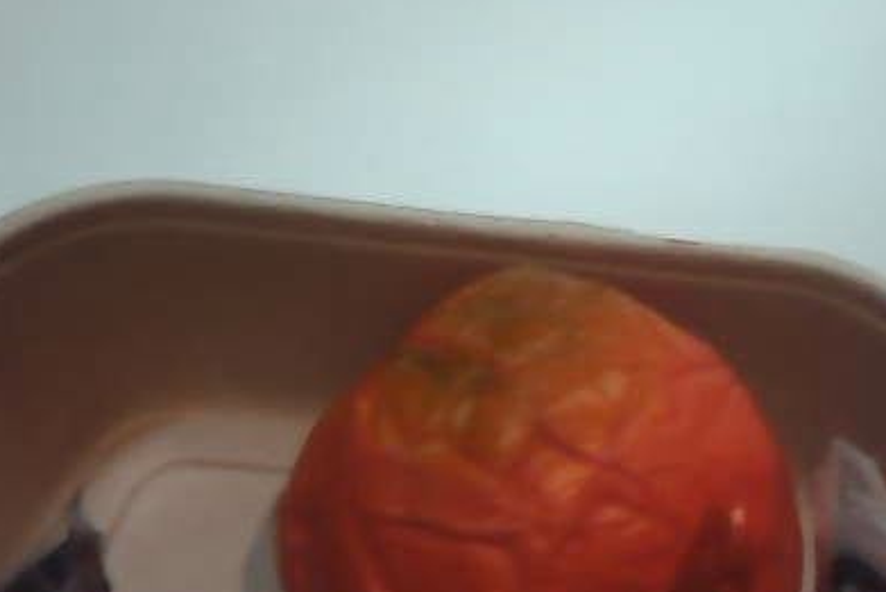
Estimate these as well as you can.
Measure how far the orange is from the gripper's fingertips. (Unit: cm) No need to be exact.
3 centimetres
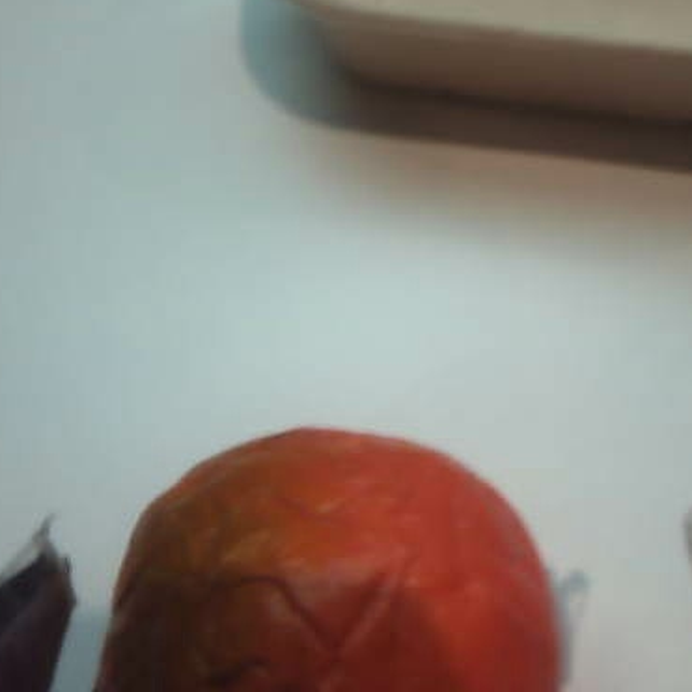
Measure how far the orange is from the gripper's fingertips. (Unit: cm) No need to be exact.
3 centimetres
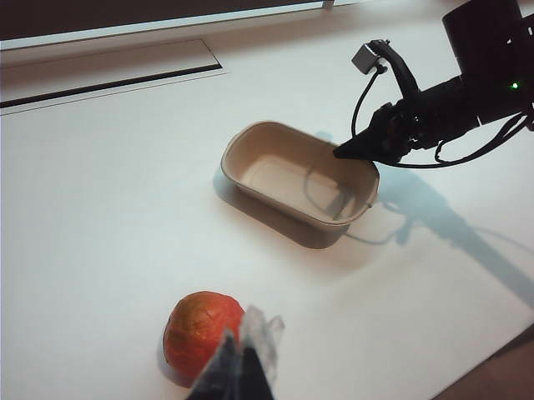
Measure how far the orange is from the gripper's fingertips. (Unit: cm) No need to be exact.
23 centimetres
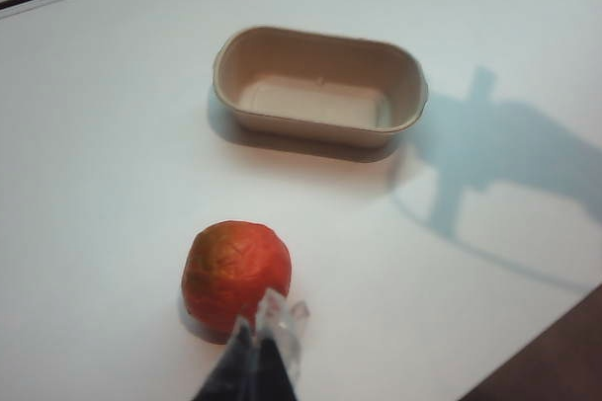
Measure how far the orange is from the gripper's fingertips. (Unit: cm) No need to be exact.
19 centimetres
